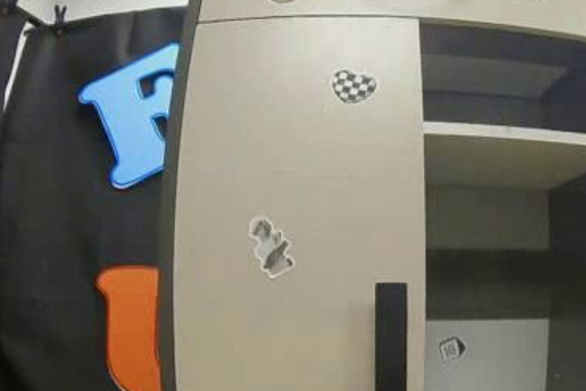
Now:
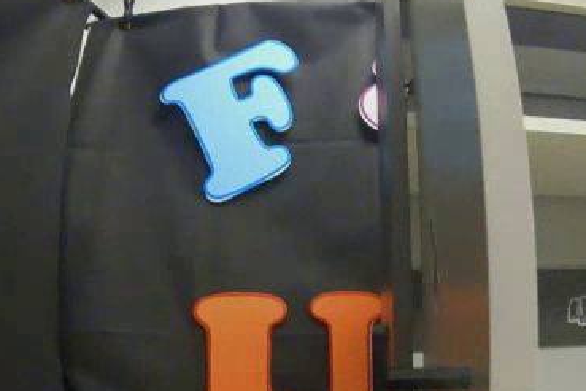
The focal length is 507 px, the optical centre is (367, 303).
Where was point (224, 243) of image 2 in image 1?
[124, 224]
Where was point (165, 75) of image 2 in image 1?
[85, 77]
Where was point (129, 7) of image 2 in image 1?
[60, 15]
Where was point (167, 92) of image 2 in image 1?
[85, 93]
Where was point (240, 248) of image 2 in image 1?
[136, 228]
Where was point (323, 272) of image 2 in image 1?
hidden
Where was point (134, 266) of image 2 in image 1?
[51, 243]
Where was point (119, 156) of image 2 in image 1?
[43, 150]
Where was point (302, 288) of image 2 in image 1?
hidden
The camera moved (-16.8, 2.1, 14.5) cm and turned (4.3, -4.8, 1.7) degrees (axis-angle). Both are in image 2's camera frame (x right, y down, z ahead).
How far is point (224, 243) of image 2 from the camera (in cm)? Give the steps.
Same point in image 1: (124, 224)
Lens distortion: too large to triangulate
Depth by eye ≈ 78.5 cm
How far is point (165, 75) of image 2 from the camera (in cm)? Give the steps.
Same point in image 1: (85, 77)
Lens distortion: too large to triangulate
Depth by eye ≈ 78.9 cm
